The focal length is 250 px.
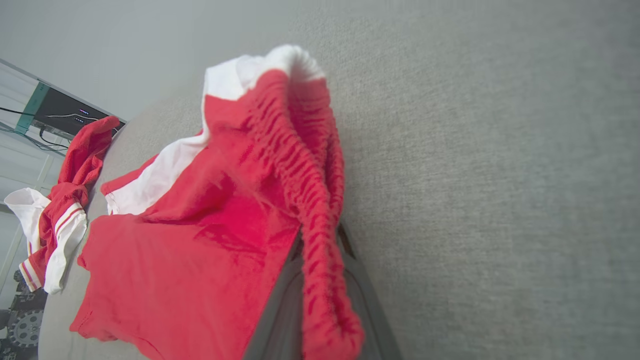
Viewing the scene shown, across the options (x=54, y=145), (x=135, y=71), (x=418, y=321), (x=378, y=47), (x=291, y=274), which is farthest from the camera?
(x=54, y=145)

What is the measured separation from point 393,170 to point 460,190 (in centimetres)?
3.0

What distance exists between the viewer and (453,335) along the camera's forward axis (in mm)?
86

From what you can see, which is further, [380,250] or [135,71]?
[135,71]

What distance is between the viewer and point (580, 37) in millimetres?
91

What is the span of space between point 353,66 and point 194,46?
24.90 inches

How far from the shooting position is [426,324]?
0.298ft

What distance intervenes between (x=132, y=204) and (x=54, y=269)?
0.24 meters

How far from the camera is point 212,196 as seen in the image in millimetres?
146

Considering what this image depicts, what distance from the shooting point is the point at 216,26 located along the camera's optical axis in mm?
543

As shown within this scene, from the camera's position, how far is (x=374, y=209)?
0.11 m

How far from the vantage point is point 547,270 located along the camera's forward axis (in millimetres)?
77

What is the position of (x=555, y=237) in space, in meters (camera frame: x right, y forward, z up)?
(0.077, 0.079, -0.012)

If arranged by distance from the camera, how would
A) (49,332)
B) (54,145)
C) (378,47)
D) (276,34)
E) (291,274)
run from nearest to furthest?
(291,274), (378,47), (276,34), (49,332), (54,145)

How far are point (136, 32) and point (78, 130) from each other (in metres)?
1.33

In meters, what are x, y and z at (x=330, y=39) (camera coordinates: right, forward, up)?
(0.007, 0.177, 0.117)

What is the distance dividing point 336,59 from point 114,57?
79.3cm

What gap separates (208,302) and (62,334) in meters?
0.31

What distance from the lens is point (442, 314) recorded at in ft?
0.29

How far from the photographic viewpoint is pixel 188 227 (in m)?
0.16

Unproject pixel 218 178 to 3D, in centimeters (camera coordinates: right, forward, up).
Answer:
(-5.6, 13.4, 1.2)

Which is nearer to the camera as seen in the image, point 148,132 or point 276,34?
point 276,34

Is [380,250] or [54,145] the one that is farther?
[54,145]
